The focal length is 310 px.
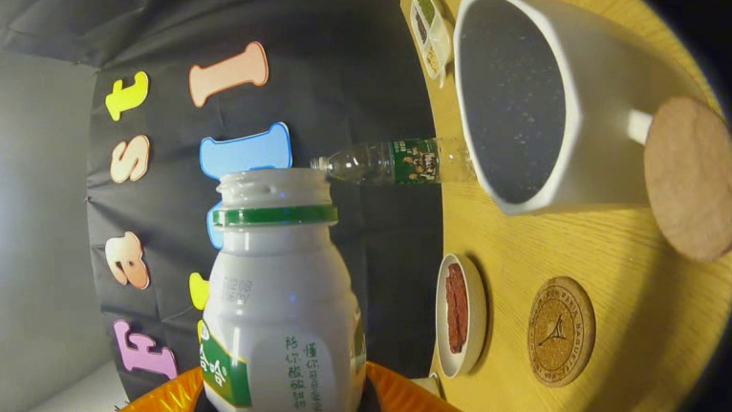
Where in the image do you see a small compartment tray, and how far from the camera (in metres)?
[430,30], 0.447 metres

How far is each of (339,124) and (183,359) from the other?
40.68 inches

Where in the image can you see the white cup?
(590, 102)

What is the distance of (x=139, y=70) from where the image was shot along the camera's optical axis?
0.904 m

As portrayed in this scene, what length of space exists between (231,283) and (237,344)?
21 millimetres

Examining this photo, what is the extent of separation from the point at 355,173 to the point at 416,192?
36.9cm

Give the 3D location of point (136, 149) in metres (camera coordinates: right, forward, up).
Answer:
(-0.815, 0.909, 0.268)

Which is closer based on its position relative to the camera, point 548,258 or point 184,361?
point 548,258

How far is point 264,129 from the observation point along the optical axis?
830mm

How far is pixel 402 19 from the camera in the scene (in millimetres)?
763

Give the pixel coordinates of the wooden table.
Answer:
[636, 379]

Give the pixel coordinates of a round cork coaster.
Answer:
[560, 332]

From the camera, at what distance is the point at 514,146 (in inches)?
4.34

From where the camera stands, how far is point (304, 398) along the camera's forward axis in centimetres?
7.7

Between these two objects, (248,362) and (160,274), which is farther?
(160,274)

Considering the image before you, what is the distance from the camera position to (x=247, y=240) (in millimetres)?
85

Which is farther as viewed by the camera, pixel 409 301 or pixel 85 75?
pixel 85 75

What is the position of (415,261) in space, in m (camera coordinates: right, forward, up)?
(0.124, 0.752, -0.151)

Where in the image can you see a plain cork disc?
[693,177]

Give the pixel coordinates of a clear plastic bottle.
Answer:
(389, 162)

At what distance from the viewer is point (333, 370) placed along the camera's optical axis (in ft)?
0.265

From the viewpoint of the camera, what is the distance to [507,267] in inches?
12.11

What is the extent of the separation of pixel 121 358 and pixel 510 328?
145.2 centimetres
